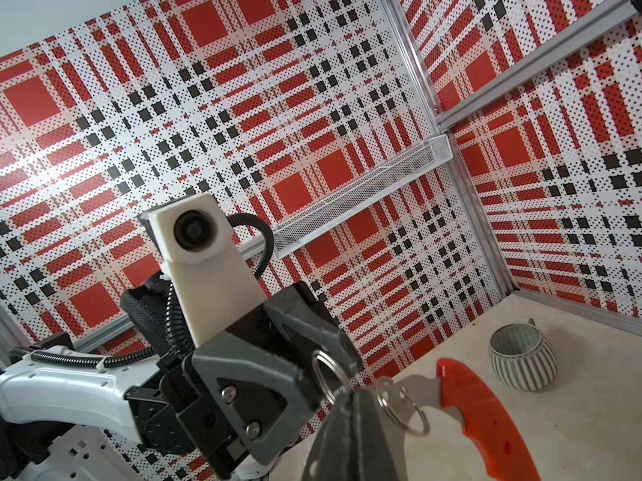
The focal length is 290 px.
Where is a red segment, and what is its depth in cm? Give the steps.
Pixel: (29, 97)
Opposite edges: (16, 110), (47, 91)
Size in the image = sqrt((47 - 16)^2 + (110 - 91)^2) = 36 px
Actual size: about 6.7 cm
Depth = focal length * actual size / size in the image = 290 * 6.7 / 36 = 54.0 cm
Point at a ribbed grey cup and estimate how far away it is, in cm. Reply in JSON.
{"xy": [524, 359], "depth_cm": 46.5}
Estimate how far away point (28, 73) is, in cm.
55.1
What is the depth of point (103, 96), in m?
0.581
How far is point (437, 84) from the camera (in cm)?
68.3
